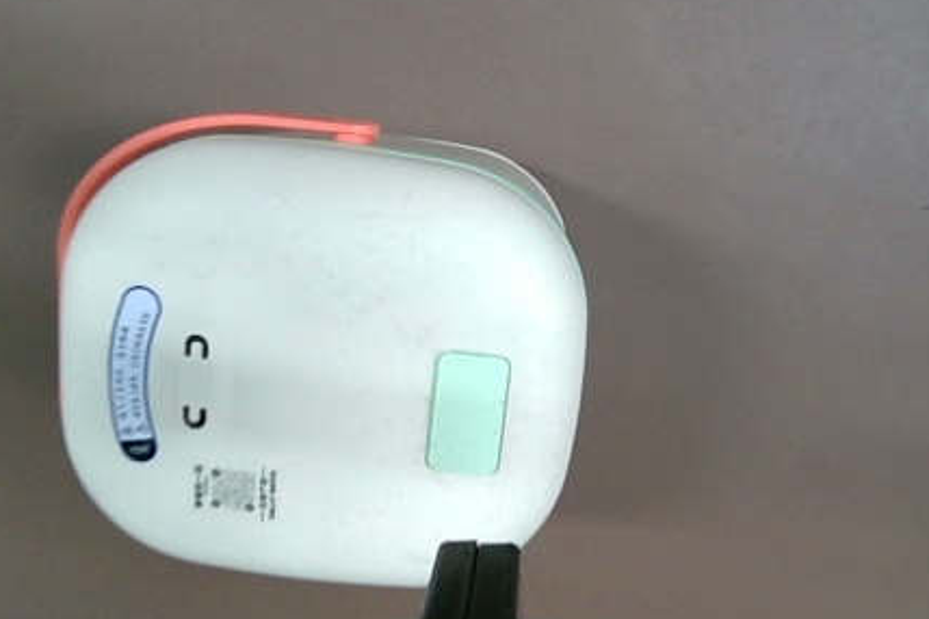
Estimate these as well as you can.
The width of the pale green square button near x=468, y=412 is 1.0 inches.
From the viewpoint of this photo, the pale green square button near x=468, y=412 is 11.2 inches away.
